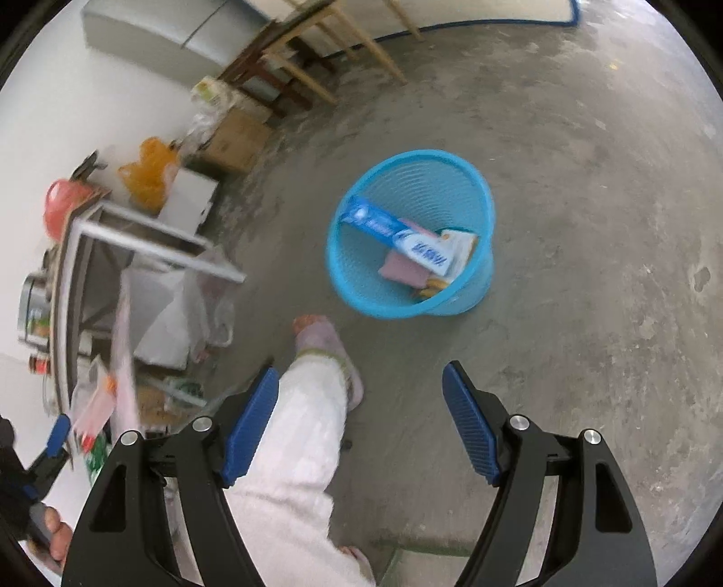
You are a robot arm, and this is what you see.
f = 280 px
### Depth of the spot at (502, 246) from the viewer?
0.464m

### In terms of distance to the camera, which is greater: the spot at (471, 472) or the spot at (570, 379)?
The spot at (471, 472)

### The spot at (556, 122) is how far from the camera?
0.408m

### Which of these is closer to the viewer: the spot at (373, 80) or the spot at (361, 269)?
The spot at (361, 269)

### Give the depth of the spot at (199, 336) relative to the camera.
1.132m

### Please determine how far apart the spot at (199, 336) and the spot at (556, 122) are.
1.496m

